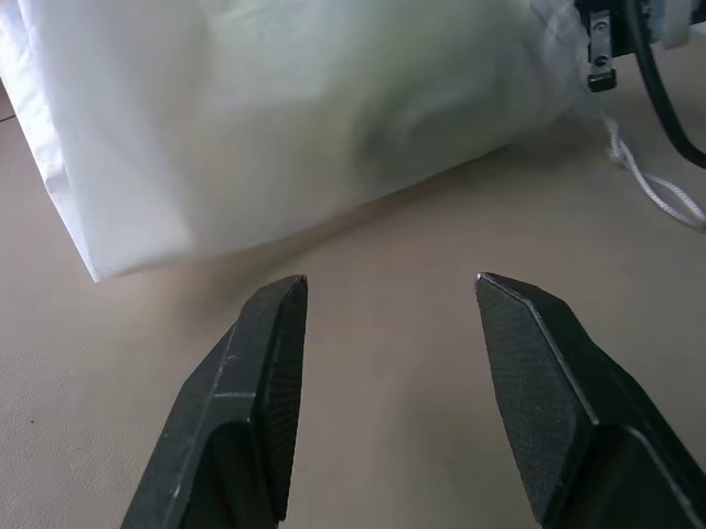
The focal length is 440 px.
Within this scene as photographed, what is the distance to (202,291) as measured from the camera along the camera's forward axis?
0.17 m

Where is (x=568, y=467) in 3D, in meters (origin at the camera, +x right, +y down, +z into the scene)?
(0.031, 0.029, 0.062)

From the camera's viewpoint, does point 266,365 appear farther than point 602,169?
No

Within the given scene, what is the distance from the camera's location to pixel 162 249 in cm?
14.2

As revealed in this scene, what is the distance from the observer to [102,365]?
5.80 inches

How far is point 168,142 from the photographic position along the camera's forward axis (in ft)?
0.43

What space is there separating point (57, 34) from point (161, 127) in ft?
0.12

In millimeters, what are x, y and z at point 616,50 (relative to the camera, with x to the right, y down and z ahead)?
(113, -93, 186)

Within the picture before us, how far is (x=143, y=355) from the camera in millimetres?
150

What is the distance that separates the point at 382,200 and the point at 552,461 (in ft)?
0.50

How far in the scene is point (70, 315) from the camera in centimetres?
16.1

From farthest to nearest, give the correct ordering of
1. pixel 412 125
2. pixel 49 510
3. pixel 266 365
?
1. pixel 412 125
2. pixel 49 510
3. pixel 266 365

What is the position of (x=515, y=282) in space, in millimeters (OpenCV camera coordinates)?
(34, 4, 91)

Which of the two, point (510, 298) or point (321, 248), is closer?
point (510, 298)

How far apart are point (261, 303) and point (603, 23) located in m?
0.19

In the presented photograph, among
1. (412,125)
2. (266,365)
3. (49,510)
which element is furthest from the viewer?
(412,125)

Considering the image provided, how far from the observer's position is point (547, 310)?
74 mm

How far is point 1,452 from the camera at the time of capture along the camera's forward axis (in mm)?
129

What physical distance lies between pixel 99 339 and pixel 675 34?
0.846 ft

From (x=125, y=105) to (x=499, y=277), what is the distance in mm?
114

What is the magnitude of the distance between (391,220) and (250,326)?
0.13 metres

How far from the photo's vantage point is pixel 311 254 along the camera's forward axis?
18.2 centimetres

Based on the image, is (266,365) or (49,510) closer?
(266,365)
